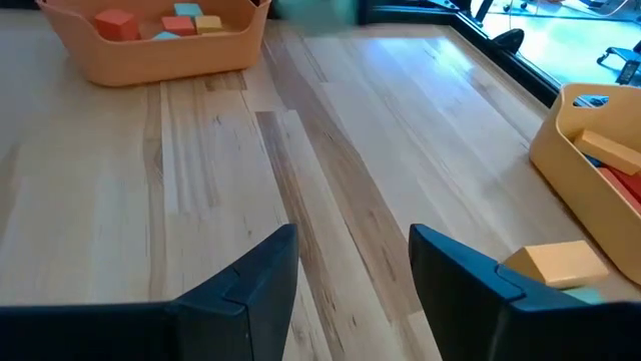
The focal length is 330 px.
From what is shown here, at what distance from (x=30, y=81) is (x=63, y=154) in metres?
0.11

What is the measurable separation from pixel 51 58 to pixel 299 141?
0.28 m

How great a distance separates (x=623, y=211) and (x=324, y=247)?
0.25 meters

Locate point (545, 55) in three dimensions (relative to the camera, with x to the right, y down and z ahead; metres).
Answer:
(1.973, -1.140, 2.915)

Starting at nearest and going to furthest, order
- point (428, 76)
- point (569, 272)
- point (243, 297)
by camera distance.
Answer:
point (243, 297) → point (569, 272) → point (428, 76)

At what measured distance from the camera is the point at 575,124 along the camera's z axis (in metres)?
0.36

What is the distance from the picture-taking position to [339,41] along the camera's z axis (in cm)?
48.0

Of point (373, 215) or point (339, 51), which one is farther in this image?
point (339, 51)

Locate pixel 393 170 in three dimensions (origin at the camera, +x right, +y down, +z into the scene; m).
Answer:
(0.064, -0.011, 0.314)

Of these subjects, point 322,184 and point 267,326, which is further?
point 322,184

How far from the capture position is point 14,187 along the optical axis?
231mm

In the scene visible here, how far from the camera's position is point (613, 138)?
1.226 feet

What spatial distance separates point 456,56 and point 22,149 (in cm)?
54.8

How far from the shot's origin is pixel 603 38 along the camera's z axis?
3480 millimetres

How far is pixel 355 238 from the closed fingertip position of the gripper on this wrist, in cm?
14.8

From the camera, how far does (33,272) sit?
7.72 inches

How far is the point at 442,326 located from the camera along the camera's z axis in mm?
82

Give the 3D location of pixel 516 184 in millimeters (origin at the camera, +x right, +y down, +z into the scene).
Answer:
(196, 2, 335)

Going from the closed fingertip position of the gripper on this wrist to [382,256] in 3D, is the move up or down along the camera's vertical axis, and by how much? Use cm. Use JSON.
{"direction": "down", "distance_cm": 3.8}

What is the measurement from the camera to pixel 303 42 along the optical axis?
45.8cm

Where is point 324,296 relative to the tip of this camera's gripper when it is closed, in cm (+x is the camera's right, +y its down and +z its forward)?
(-1.2, 5.8, 11.0)

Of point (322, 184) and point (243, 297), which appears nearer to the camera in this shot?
point (243, 297)

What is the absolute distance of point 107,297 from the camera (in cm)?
19.4

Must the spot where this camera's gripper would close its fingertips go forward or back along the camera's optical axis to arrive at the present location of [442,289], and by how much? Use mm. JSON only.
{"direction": "back", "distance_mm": 27}

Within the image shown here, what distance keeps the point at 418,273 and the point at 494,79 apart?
485 millimetres

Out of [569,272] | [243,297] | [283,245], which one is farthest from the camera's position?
[569,272]

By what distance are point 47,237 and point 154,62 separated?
0.18m
